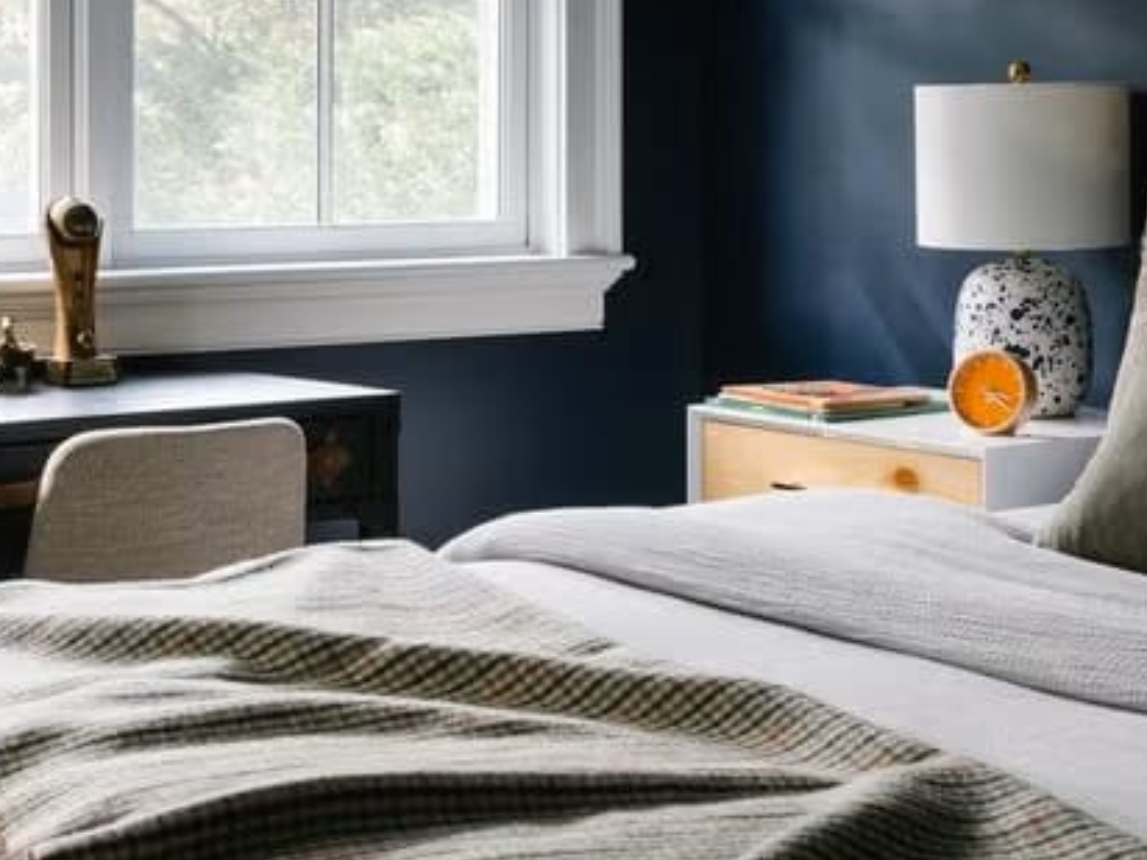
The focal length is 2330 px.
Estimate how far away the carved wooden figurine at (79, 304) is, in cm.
382.0
